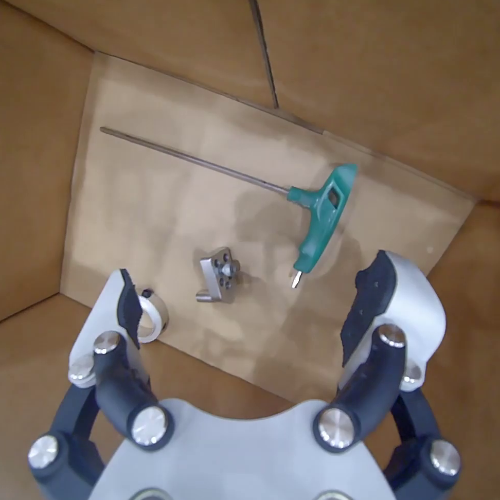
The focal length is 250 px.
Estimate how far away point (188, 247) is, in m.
0.201
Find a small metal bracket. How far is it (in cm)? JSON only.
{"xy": [219, 276], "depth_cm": 17.6}
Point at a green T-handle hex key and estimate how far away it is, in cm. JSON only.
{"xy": [322, 216], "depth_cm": 15.7}
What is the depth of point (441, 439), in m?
0.064
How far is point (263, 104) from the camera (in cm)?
15.6
